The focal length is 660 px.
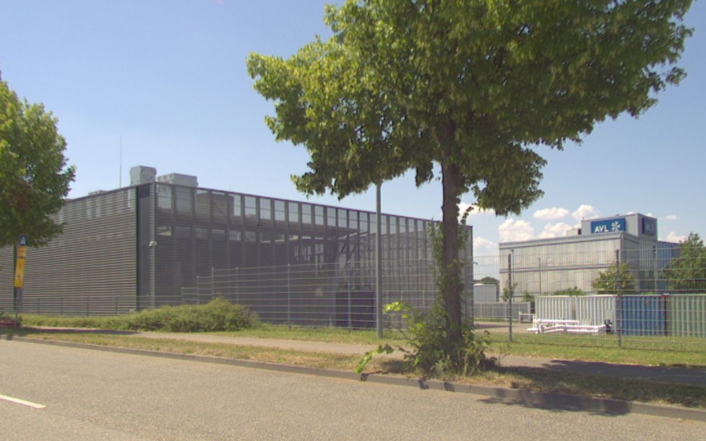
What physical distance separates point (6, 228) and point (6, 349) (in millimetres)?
6017

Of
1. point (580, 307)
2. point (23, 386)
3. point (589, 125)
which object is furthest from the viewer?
point (580, 307)

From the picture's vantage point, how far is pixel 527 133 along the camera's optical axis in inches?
351

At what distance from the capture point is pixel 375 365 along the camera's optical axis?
394 inches

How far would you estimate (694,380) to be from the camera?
8961 millimetres

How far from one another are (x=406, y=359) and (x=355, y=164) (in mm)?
3425

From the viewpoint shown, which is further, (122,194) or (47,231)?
(122,194)

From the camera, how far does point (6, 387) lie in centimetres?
970

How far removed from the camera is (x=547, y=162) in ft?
34.5

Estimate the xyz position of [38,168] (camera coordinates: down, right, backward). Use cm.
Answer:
(-165, -1040, -2176)

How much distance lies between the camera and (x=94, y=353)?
14261mm

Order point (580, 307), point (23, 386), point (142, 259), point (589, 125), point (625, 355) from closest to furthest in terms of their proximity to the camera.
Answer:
point (589, 125), point (23, 386), point (625, 355), point (142, 259), point (580, 307)

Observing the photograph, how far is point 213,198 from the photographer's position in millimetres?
39279

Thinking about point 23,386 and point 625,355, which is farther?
point 625,355

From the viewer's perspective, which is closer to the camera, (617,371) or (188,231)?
(617,371)

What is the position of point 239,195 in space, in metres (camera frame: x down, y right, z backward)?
(-1.49, -7.02, -40.68)

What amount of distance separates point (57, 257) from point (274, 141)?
37.3 metres

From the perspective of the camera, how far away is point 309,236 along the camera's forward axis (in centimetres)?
4504

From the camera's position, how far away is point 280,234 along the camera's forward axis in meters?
43.1

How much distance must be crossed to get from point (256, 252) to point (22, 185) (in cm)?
2225

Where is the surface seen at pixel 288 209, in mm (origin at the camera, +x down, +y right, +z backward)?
(-659, -4302, -43847)

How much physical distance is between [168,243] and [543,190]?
1131 inches

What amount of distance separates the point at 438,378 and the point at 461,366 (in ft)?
1.38
